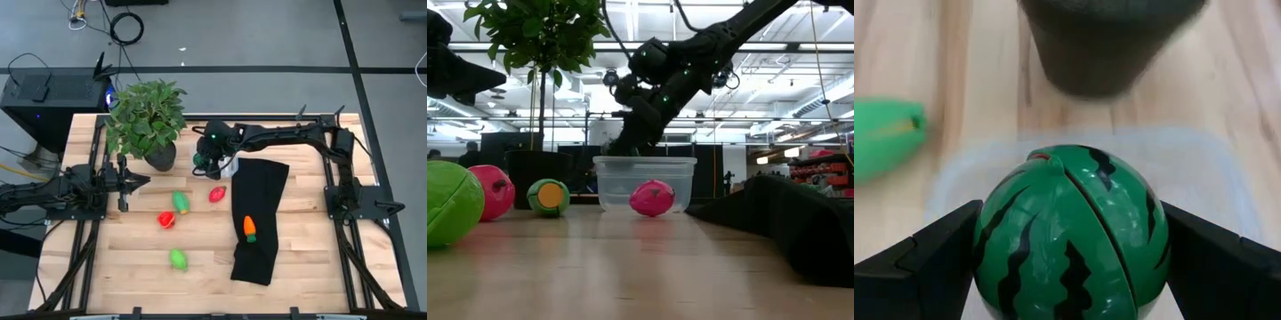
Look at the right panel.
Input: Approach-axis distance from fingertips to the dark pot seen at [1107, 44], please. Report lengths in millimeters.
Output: Approximately 64 millimeters.
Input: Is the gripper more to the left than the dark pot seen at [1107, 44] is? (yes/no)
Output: Yes.
